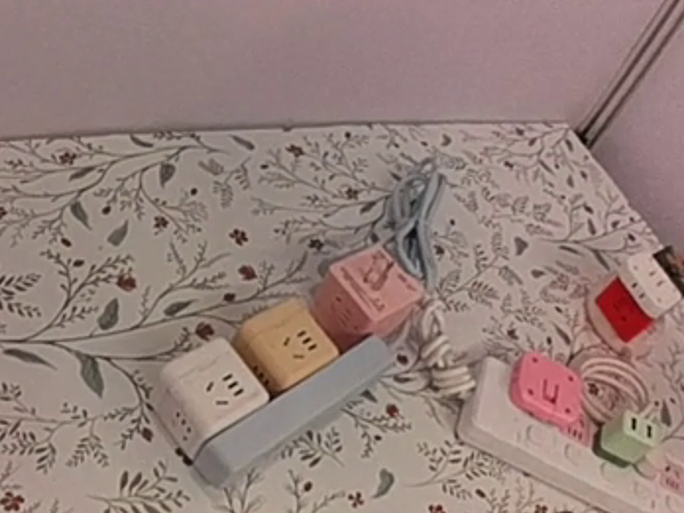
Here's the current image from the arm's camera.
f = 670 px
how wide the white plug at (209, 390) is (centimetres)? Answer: About 7.0 centimetres across.
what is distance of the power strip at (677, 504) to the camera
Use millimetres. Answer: I'd estimate 486 millimetres.
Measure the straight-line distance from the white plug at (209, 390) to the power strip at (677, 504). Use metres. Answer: approx 0.446 metres
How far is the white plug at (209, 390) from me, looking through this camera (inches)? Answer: I'd estimate 16.9 inches.
